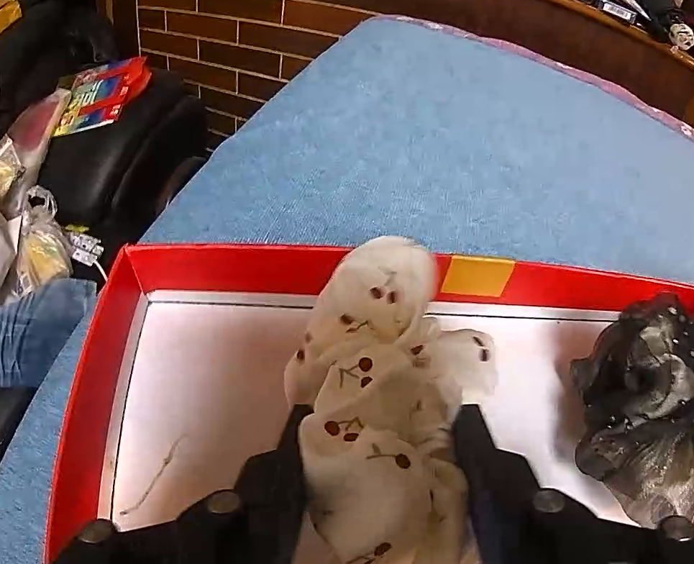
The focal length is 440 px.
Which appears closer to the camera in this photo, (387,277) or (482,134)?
(387,277)

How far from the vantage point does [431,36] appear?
0.434m

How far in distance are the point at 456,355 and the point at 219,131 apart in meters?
0.887

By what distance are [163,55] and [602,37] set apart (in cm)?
83.3

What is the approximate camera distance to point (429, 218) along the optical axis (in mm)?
227

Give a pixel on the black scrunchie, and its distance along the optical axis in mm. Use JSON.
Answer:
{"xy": [679, 389], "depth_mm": 107}

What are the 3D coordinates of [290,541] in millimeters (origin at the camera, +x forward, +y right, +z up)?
(76, -12, -51)

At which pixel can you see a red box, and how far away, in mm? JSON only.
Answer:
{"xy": [276, 257], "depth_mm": 154}

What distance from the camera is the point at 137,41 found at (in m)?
0.805

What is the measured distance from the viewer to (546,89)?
1.273 ft

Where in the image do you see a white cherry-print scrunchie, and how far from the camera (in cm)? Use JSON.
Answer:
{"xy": [383, 419], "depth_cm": 10.3}

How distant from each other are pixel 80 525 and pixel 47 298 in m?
0.563

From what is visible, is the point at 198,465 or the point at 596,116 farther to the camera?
the point at 596,116

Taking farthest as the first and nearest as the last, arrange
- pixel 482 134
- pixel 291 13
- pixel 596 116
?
pixel 291 13 → pixel 596 116 → pixel 482 134

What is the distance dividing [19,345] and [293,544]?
589 mm

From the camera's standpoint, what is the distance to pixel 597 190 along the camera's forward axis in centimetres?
27.8

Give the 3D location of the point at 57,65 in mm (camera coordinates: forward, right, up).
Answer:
(651, -574, 423)

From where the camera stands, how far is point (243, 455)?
12.8cm

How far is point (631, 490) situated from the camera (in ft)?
0.352

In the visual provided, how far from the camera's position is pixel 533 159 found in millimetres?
288
